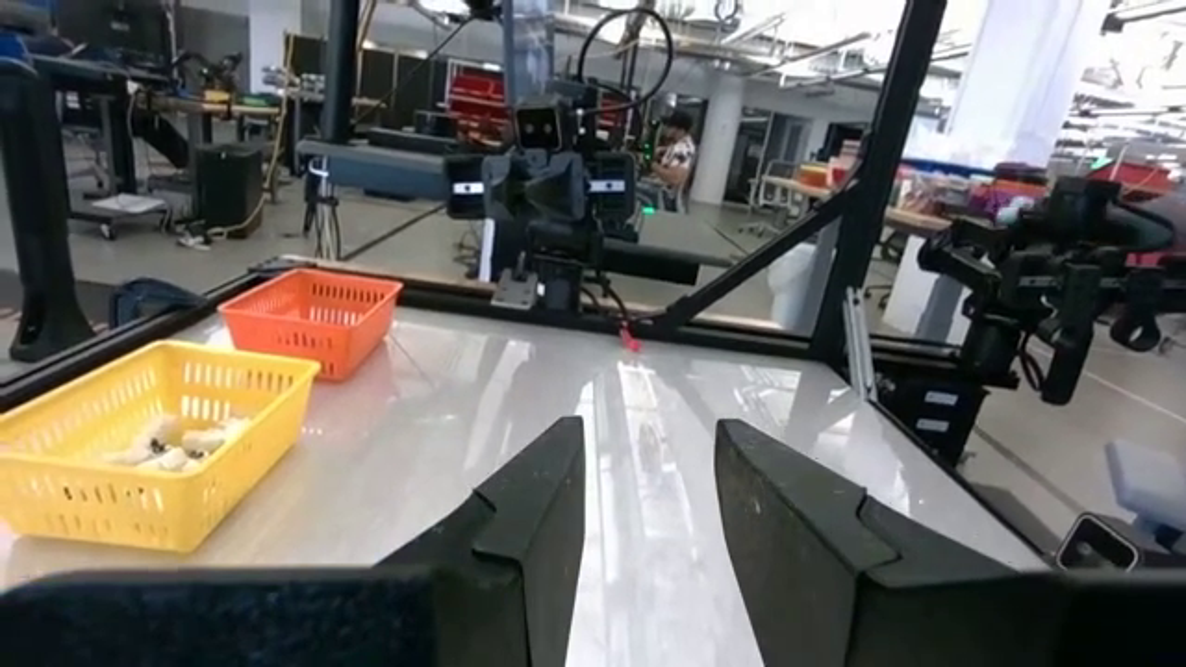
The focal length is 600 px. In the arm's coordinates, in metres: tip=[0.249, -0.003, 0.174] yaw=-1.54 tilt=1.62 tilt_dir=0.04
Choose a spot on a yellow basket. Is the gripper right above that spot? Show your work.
Yellow basket: pixel (76, 499)
Spot straight below the gripper: below the picture
Offset right in the picture ≈ -0.241 m
Offset up in the picture ≈ 0.147 m
Picture right, in the arm's axes = (cos(yaw), sin(yaw)) = (cos(-1.54), sin(-1.54)) = (0.031, -1.000)
Picture up, in the arm's axes = (-sin(yaw), cos(yaw)) = (1.000, 0.031)
Move = offset right × picture right + offset up × picture up = -0.241 × (0.031, -1.000) + 0.147 × (1.000, 0.031) = (0.140, 0.246) m
New position = tip + move = (0.249, -0.003) + (0.140, 0.246) = (0.389, 0.243) m
Distance to move = √(0.140² + 0.246²) = 0.283 m
Lined up (within 0.02 m)? 0.283 ≥ 0.02, so no
